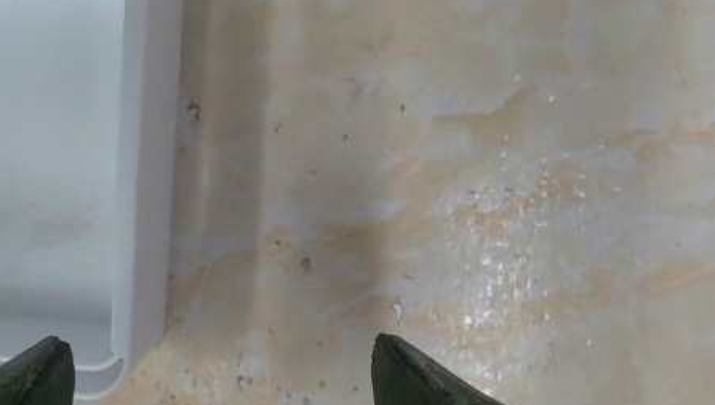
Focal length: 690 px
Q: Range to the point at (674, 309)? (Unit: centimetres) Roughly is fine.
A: 21 cm
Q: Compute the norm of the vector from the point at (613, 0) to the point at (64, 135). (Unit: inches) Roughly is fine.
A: 6 in
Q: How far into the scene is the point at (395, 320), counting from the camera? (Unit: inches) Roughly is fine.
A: 8 in
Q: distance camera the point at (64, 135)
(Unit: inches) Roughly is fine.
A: 8 in
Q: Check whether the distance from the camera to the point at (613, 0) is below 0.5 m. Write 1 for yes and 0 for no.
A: 1
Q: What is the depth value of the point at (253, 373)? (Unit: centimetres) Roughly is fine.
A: 21 cm
